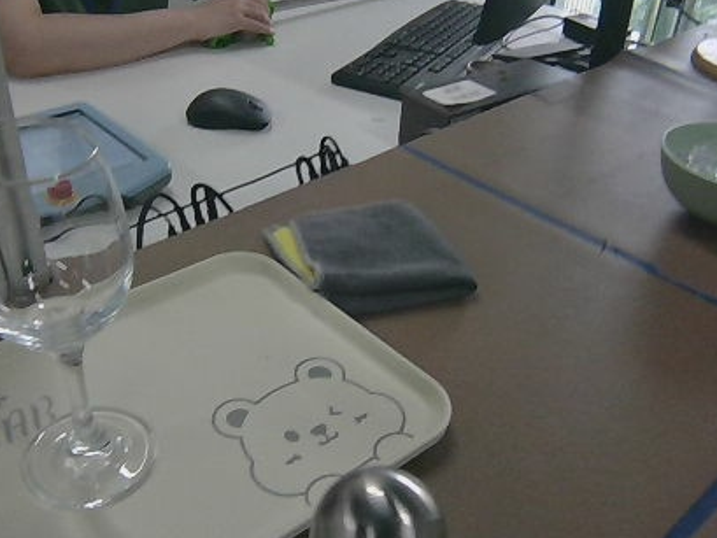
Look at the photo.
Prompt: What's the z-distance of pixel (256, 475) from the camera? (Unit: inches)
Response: 15.9in.

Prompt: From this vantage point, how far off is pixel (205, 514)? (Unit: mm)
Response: 387mm.

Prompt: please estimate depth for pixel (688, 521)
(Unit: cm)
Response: 39.4cm.

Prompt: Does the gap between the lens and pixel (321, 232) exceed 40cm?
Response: Yes.

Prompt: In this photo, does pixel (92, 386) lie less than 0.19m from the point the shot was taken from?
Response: No.

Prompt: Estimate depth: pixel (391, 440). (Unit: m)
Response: 0.424m.

